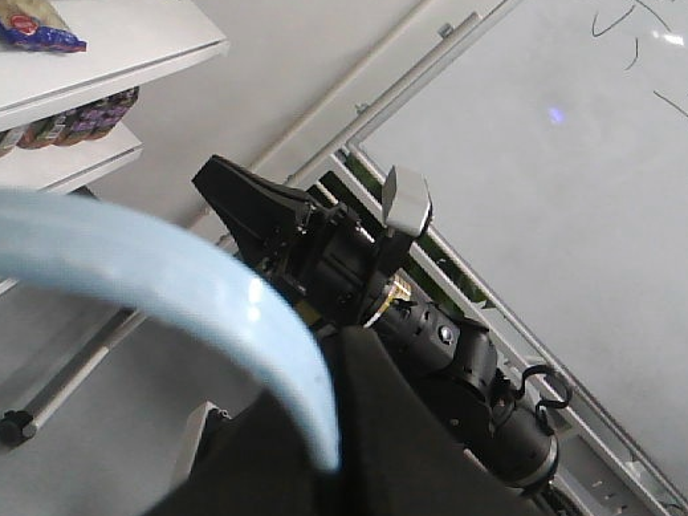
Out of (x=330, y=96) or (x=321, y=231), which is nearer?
(x=321, y=231)

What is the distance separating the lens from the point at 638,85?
3.462 ft

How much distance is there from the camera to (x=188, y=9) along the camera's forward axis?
4.001 ft

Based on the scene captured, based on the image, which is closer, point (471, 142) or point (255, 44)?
point (471, 142)

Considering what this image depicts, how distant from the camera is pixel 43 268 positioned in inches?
2.77

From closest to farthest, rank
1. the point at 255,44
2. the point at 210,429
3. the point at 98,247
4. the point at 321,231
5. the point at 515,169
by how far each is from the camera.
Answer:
the point at 98,247
the point at 321,231
the point at 210,429
the point at 515,169
the point at 255,44

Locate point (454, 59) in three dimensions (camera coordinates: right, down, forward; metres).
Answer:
(0.188, -0.339, 1.096)

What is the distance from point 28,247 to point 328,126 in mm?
1408

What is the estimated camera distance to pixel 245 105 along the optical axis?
1.448 meters

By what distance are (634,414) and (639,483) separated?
0.151 metres

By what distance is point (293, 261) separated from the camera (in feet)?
1.395

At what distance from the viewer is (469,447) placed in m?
0.476

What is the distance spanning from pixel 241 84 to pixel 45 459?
85.0cm

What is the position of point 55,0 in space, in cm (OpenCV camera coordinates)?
(-40.6, -36.1, 89.1)

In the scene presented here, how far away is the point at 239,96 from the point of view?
143.7 cm

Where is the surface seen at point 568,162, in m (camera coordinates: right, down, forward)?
(0.383, -0.164, 1.118)

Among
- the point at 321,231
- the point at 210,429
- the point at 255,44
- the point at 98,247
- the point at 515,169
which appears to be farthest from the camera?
the point at 255,44

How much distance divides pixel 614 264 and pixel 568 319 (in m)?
0.130

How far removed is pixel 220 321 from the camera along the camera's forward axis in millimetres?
76

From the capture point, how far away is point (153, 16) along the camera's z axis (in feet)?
3.557

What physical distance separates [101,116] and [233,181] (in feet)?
2.747

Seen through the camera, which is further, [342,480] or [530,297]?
[530,297]

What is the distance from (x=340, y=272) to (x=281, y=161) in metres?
1.101
